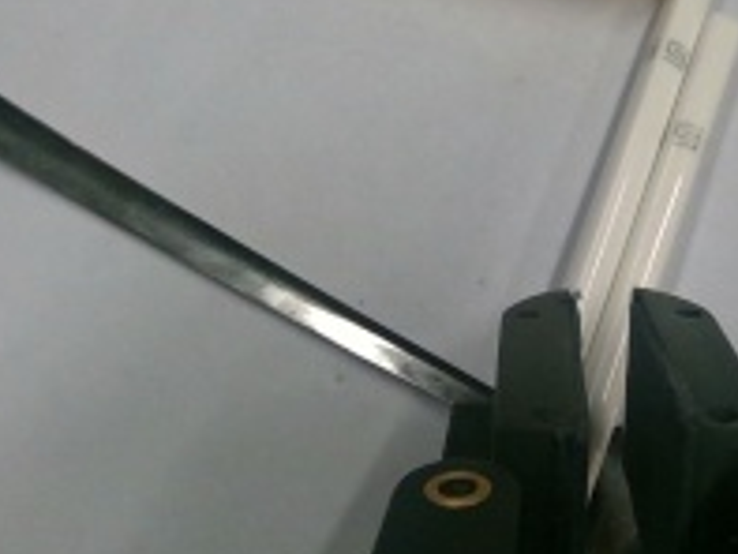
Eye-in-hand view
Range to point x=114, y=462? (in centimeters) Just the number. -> 12.6
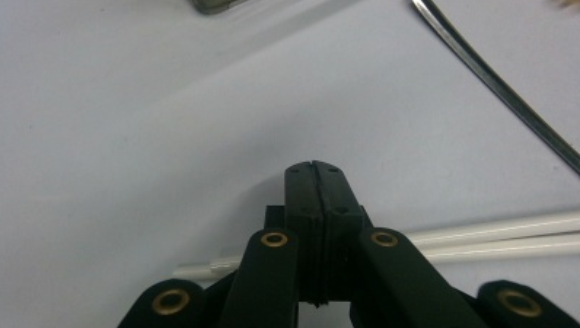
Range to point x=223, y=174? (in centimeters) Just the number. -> 12.2
